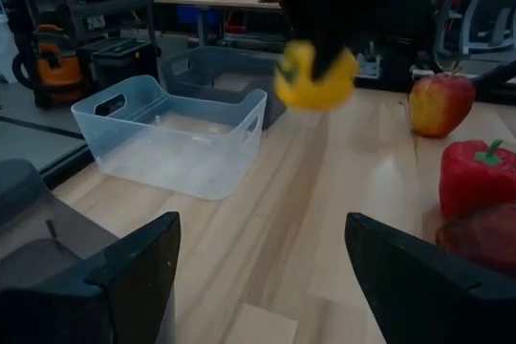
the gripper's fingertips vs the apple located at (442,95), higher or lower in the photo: Lower
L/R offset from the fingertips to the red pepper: Right: 19.2cm
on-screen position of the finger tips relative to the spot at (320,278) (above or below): Above
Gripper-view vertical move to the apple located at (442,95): Up
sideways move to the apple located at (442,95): Right: 25.6cm
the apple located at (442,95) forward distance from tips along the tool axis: 32.1cm
